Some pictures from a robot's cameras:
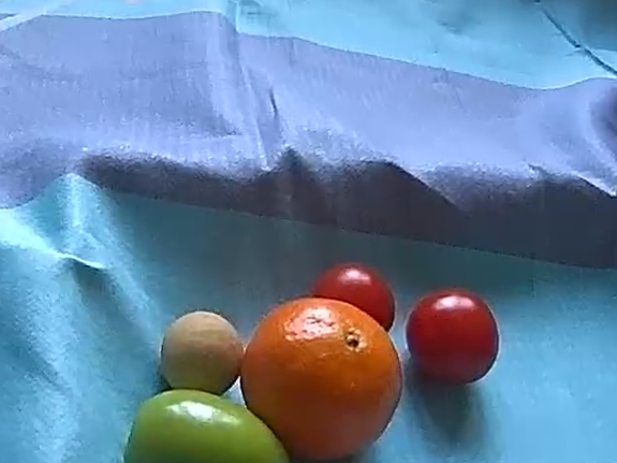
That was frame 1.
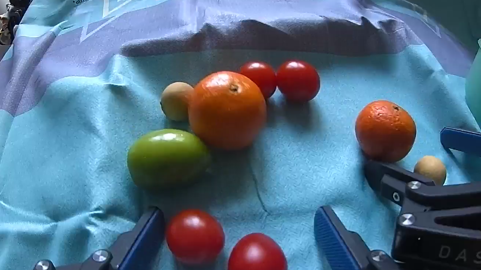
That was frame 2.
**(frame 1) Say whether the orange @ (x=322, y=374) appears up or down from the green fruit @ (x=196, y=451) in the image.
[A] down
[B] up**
B

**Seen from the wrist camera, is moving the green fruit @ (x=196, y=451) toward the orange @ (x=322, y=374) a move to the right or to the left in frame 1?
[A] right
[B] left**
A

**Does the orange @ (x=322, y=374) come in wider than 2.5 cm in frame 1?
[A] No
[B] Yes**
B

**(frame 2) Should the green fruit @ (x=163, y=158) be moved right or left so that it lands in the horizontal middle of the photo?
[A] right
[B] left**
A

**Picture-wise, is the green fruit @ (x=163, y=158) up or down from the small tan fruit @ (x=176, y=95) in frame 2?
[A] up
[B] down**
B

